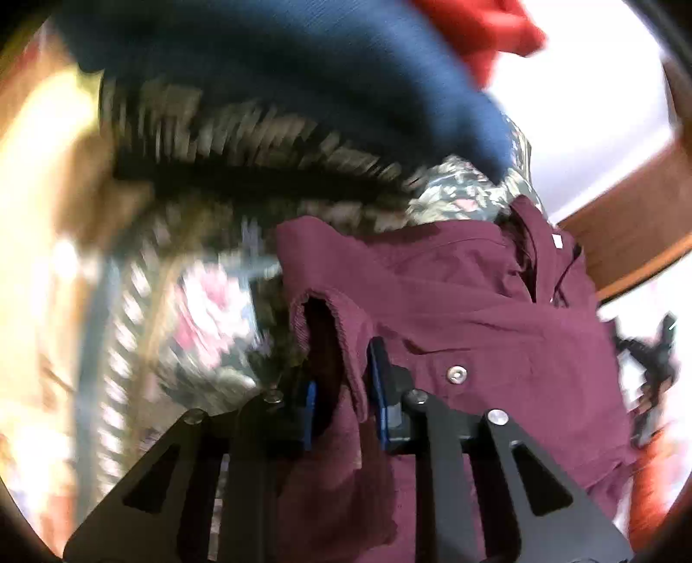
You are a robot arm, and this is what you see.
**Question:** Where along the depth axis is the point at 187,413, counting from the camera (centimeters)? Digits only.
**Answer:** 6.5

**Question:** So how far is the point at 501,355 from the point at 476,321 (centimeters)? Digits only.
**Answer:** 2.8

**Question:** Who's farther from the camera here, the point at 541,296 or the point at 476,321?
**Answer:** point at 541,296

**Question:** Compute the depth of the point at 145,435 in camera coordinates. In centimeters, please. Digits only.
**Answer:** 9.7

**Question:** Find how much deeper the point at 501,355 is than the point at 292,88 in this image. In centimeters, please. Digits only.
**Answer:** 5.9

